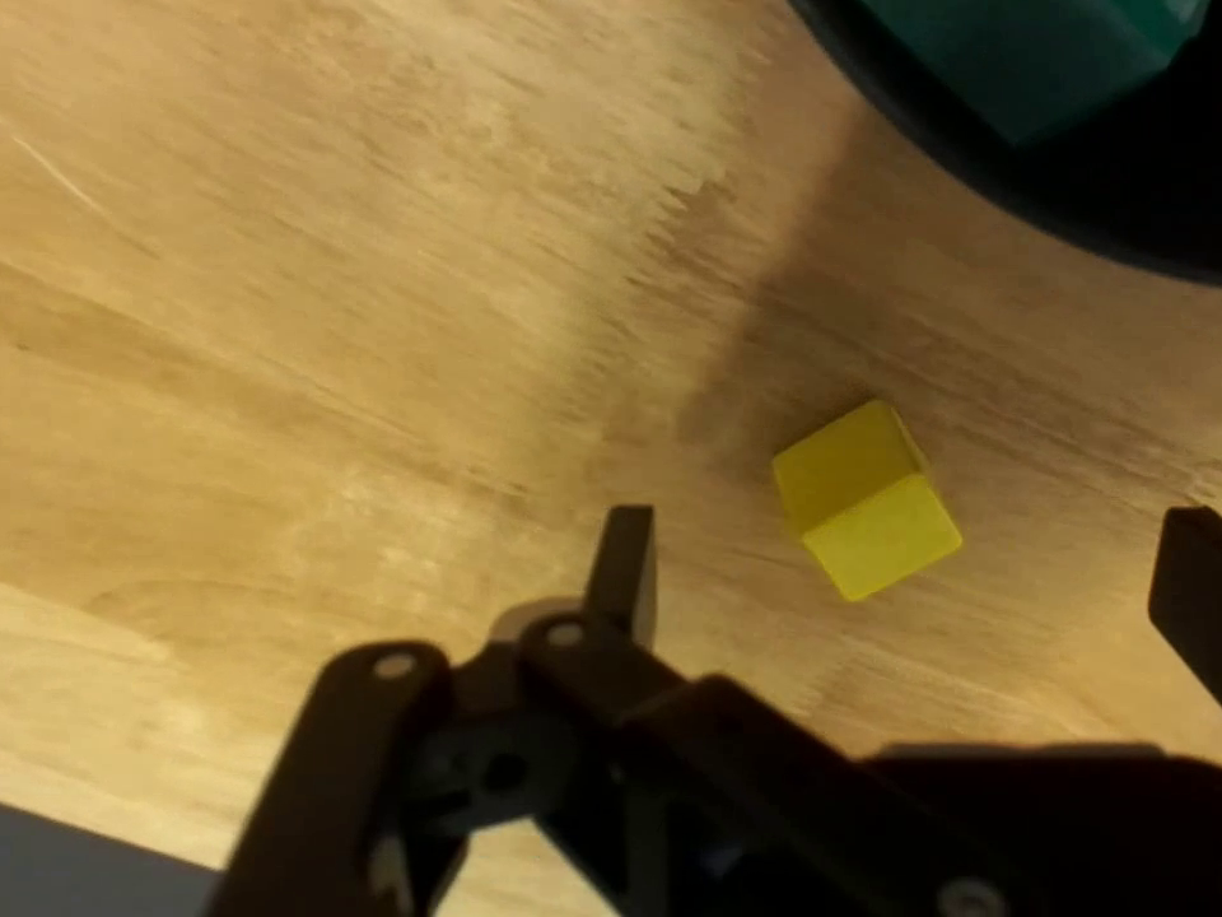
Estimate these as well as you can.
**Give your best guess for how wide the yellow five-sided block is. I need it in metres.**
0.028 m.

**What's the depth of the yellow five-sided block in this frame?
Options: 0.186 m | 0.365 m**
0.186 m

